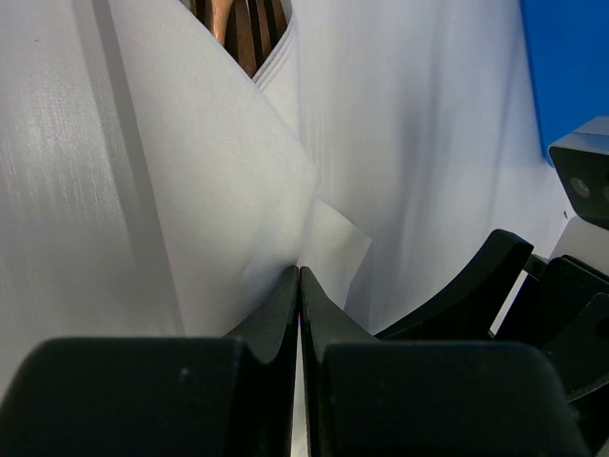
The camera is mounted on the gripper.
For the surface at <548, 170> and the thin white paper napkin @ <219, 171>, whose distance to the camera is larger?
The surface at <548, 170>.
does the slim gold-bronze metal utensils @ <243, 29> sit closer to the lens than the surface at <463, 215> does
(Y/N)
Y.
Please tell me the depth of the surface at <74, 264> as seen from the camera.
10.4 cm.
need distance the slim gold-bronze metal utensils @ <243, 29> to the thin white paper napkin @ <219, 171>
4.5 cm.
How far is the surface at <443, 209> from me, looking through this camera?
24.2 cm.
